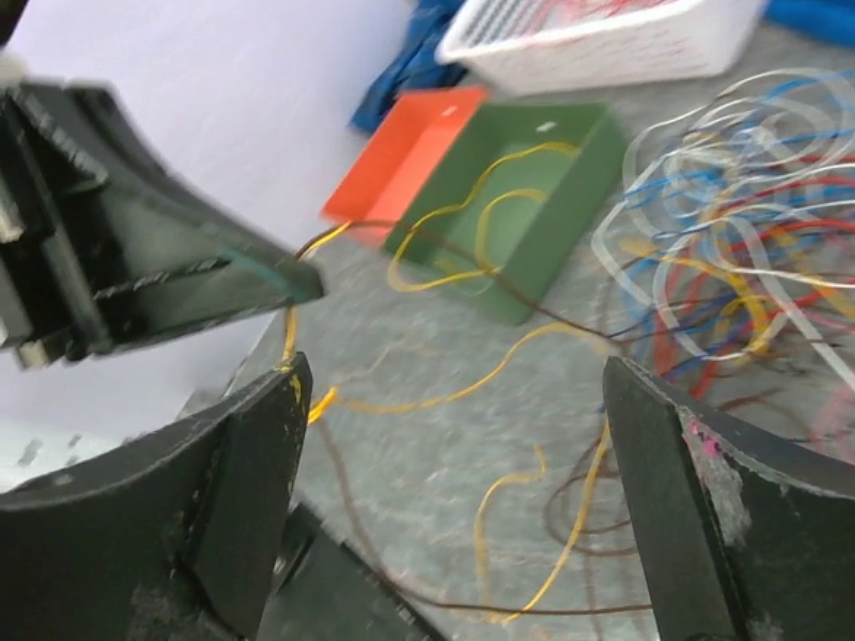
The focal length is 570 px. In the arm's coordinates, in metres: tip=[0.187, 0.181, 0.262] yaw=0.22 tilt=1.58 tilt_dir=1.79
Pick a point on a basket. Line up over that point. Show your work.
Basket: pixel (689, 35)
Going straight down, the gripper lands at: (743, 577)
Gap right in the image ~ 0.099 m (measured parallel to the ground, though from here the point appears left of the landing spot)
Gap up in the image ~ 0.367 m
Image right, in the arm's axes = (cos(yaw), sin(yaw)) = (cos(0.22), sin(0.22)) = (0.976, 0.218)
Image up, in the arm's axes = (-sin(yaw), cos(yaw)) = (-0.218, 0.976)
Move = gap right * image right + gap up * image up = 0.099 * (0.976, 0.218) + 0.367 * (-0.218, 0.976) = (0.017, 0.380) m
Target = tip + move = (0.187, 0.181) + (0.017, 0.380) = (0.204, 0.561) m
Distance to move = sqrt(0.017**2 + 0.380**2) = 0.380 m
Lined up before the move (within 0.02 m)? 0.380 >= 0.02, so no
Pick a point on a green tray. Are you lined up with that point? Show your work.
Green tray: pixel (533, 232)
Going straight down, the gripper lands at: (743, 577)
Gap right in the image ~ -0.068 m
Gap up in the image ~ 0.259 m
Image right, in the arm's axes = (cos(yaw), sin(yaw)) = (cos(0.22), sin(0.22)) = (0.976, 0.218)
Image up, in the arm's axes = (-sin(yaw), cos(yaw)) = (-0.218, 0.976)
Move = gap right * image right + gap up * image up = -0.068 * (0.976, 0.218) + 0.259 * (-0.218, 0.976) = (-0.123, 0.238) m
Target = tip + move = (0.187, 0.181) + (-0.123, 0.238) = (0.064, 0.419) m
Distance to move = sqrt((-0.123)**2 + 0.238**2) = 0.268 m
Lined up (within 0.02 m)? 0.268 >= 0.02, so no
